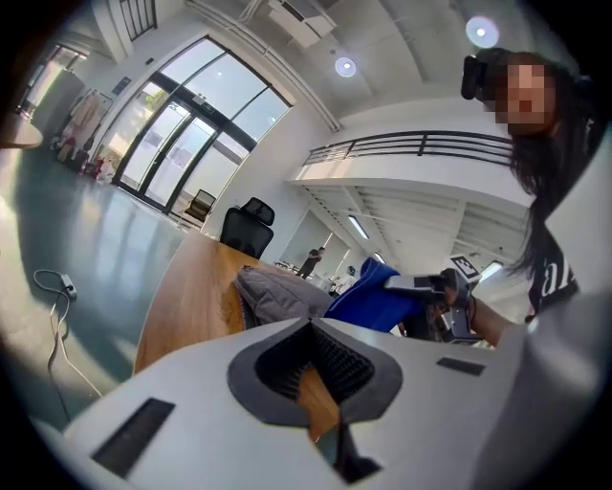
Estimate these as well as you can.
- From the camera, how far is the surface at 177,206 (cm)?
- The distance from the camera to the surface at 177,206 is 272.9cm.
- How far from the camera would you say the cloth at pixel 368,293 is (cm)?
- Along the camera's viewing axis, the cloth at pixel 368,293 is 22.7cm out.
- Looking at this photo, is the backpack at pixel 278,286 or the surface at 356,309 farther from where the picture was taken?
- Looking at the backpack at pixel 278,286 and the surface at 356,309, the one further back is the backpack at pixel 278,286.
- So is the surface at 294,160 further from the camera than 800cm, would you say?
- no
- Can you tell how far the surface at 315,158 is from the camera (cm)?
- Relative to the camera, the surface at 315,158 sits at a depth of 362.5cm.
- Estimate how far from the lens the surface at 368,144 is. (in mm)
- The range from the camera to the surface at 368,144 is 2426mm.
